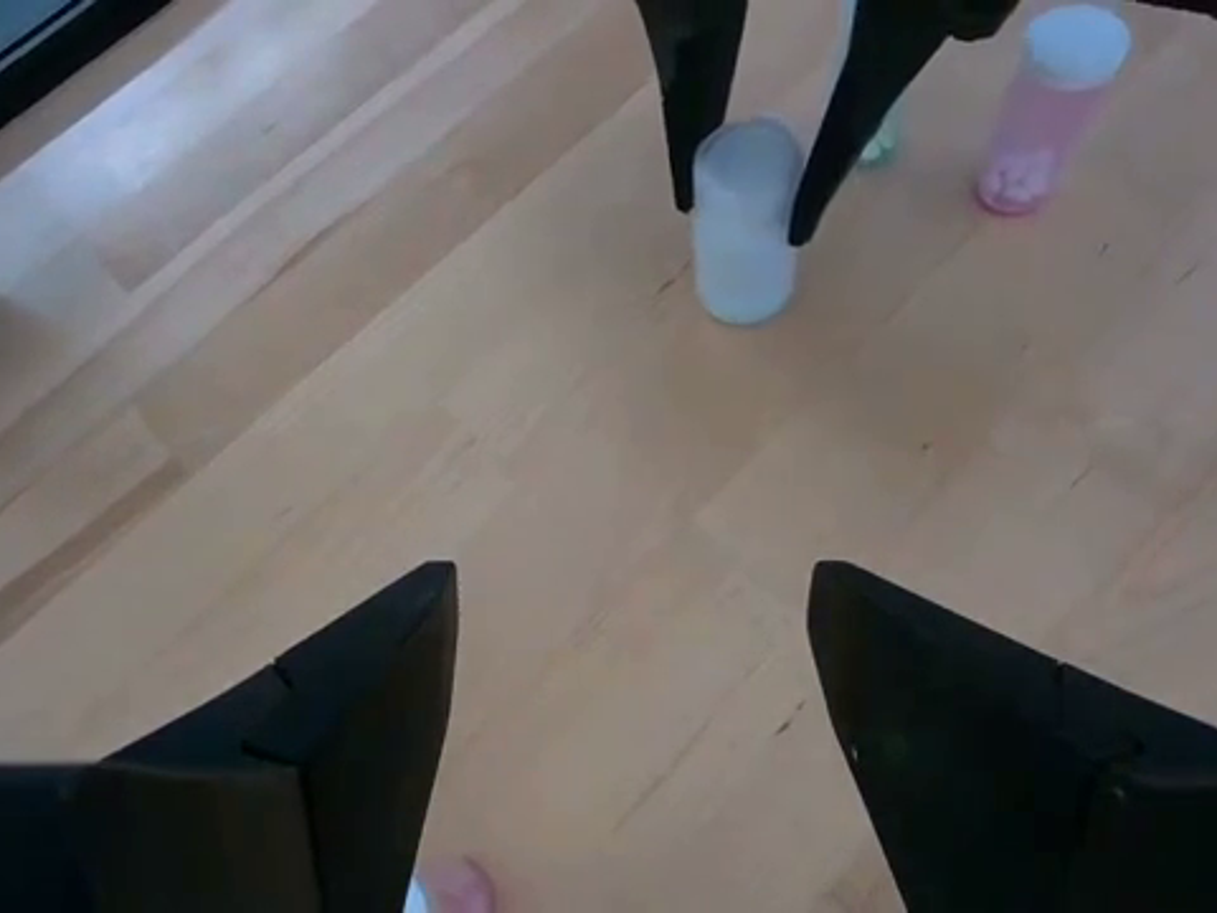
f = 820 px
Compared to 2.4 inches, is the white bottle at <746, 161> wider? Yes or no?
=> No.
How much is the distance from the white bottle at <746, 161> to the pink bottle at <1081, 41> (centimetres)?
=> Just about 9.9 centimetres.
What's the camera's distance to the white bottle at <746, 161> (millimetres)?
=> 233 millimetres.
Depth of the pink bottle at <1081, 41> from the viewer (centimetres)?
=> Estimated at 22.9 centimetres.
